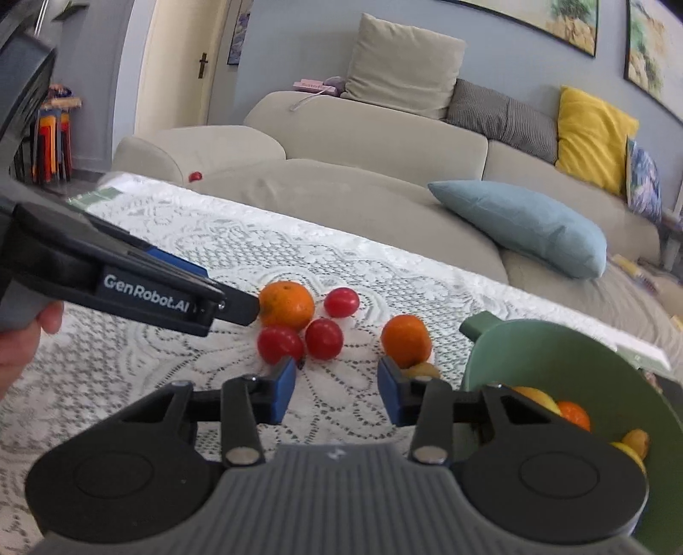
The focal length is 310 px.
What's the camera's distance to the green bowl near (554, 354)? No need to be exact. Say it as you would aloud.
Nineteen centimetres
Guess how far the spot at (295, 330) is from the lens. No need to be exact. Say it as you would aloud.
Twenty-five centimetres
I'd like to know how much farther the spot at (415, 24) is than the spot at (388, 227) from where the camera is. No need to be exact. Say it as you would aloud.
Forty-five centimetres
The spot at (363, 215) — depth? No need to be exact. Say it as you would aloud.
Sixty centimetres
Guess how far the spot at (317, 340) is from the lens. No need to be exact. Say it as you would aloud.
Twenty-four centimetres
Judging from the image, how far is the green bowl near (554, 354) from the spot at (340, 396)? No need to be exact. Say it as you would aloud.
Sixteen centimetres
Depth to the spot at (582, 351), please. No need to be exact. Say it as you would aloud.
Nineteen centimetres
